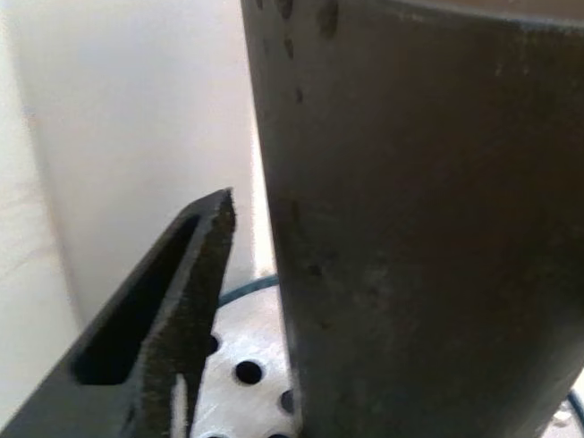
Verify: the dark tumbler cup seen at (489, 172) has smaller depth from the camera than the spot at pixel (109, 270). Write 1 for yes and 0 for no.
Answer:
1
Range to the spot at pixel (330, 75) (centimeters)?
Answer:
about 6.8 cm
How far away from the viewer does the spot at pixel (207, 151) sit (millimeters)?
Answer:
about 172 mm
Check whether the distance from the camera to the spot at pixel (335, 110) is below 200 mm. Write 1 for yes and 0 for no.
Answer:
1
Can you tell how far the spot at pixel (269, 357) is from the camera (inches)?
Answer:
about 6.3 in
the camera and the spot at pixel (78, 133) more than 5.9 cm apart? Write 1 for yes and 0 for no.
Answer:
1
